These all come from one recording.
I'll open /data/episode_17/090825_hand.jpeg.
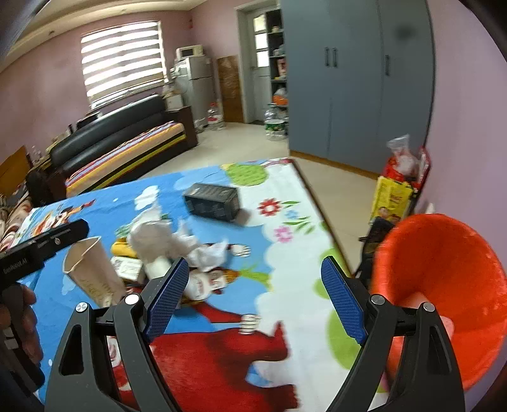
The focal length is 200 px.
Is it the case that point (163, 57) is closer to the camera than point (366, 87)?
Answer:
nope
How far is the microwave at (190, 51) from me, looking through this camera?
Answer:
Somewhere near 2370 mm.
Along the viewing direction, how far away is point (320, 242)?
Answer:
Point (320, 242) sits about 246 mm away.
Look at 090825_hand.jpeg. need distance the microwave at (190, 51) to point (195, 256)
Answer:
Somewhere around 3639 mm.
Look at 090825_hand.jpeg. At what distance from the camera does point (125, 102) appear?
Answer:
Somewhere near 2206 mm.
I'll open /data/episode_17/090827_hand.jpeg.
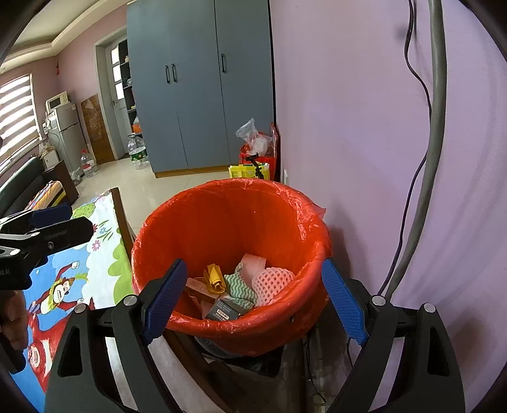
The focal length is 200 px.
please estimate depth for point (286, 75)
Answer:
703 mm.
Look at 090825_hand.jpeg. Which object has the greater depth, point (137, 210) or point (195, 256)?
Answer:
That would be point (137, 210).
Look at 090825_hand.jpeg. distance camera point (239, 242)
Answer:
Roughly 261 mm.
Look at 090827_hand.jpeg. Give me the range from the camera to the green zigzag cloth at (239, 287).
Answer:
I'd say 321 mm.
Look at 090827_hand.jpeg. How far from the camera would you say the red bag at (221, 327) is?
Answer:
The red bag at (221, 327) sits about 148 mm away.
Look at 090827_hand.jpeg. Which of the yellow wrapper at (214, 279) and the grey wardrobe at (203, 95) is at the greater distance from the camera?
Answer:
The grey wardrobe is the farther one.
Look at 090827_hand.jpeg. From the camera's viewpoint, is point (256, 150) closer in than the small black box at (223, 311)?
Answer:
nope
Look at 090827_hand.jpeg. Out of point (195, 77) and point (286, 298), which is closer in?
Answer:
Point (286, 298) is nearer.
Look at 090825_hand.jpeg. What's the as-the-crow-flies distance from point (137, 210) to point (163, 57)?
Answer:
Around 3558 mm.
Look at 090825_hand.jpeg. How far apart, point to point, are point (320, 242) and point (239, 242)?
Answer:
Somewhere around 109 mm.
